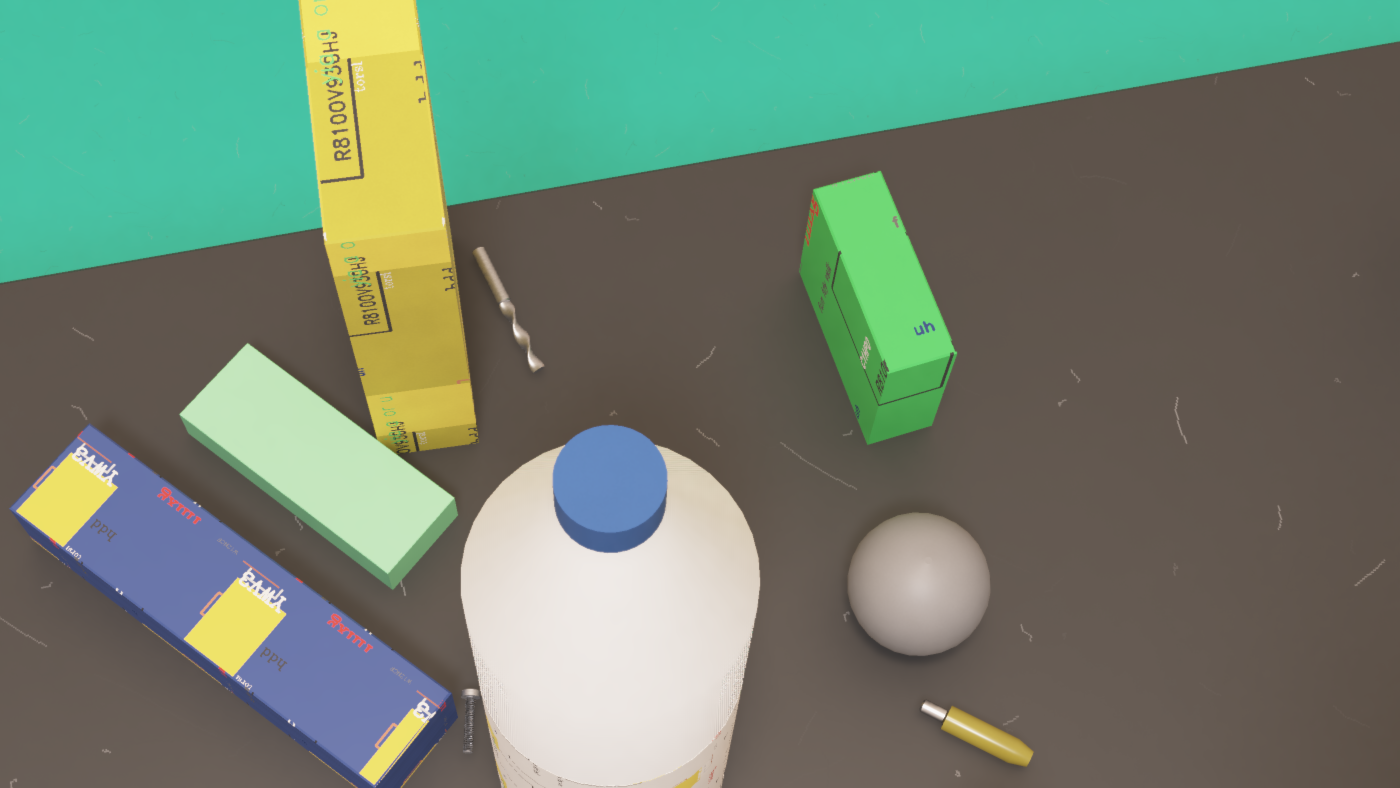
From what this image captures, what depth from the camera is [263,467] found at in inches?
33.55

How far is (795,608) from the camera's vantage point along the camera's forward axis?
0.858 meters

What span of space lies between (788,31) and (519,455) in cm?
96.2

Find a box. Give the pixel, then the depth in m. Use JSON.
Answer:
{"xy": [388, 219], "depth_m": 0.709}

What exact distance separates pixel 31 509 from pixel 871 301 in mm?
341

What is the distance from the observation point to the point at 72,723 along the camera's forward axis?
82.8 centimetres

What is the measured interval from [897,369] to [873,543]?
69 mm

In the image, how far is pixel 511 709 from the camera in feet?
2.056

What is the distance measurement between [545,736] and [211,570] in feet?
0.781

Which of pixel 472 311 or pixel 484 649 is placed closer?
pixel 484 649

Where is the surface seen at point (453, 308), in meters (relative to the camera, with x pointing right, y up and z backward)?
(-0.090, 0.031, -0.764)

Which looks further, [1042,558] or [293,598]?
[1042,558]

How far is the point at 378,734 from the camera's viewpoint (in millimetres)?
793

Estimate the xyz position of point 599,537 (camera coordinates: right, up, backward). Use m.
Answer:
(-0.026, -0.037, -0.542)

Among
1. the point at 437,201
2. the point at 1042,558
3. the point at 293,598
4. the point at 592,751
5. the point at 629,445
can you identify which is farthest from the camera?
the point at 1042,558

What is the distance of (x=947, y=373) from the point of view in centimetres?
84.2

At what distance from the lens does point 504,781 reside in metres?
0.759

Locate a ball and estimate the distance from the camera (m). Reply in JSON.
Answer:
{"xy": [918, 584], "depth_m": 0.806}

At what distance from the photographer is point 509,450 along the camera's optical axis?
2.892 ft
